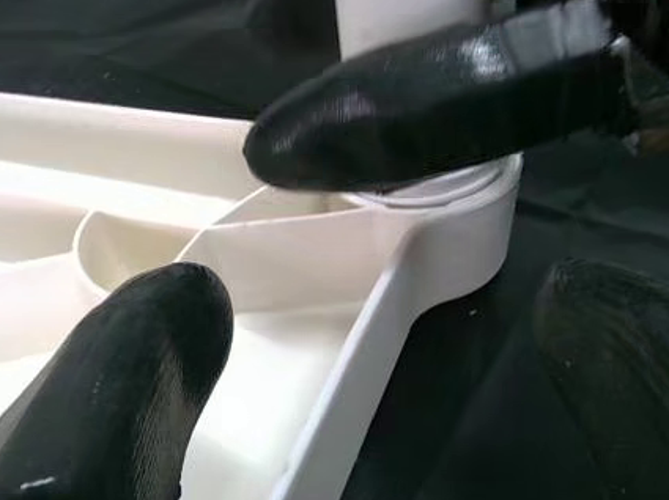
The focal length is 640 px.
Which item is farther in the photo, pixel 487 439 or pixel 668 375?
pixel 487 439

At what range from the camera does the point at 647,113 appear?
4.34 inches

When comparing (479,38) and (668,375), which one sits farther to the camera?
(479,38)

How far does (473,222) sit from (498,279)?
0.097 feet

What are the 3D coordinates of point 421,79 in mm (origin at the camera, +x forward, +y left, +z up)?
(110, -15, 29)

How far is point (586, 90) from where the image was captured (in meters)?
0.11

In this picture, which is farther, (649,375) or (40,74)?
(40,74)

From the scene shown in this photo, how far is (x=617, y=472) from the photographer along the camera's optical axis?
0.251ft

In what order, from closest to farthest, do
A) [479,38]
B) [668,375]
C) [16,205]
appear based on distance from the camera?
[668,375], [479,38], [16,205]

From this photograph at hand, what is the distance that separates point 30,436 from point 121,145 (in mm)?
152

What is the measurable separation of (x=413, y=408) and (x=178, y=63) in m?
0.20

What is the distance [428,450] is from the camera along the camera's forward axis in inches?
5.28

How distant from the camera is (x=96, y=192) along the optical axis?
0.664ft

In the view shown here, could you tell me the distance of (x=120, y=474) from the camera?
6.0 centimetres

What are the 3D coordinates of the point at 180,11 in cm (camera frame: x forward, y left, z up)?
(31.7, 7.6, 11.8)

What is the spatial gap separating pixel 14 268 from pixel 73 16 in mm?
219

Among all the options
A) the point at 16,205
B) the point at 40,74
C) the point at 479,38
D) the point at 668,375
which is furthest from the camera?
the point at 40,74

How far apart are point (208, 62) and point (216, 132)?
101 millimetres

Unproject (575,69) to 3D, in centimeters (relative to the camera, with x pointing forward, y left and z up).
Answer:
(10.7, -4.0, 3.0)

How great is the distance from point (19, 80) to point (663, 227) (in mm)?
260

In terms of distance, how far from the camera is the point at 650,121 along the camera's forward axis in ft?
0.36

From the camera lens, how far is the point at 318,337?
158 millimetres

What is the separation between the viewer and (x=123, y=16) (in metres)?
0.32
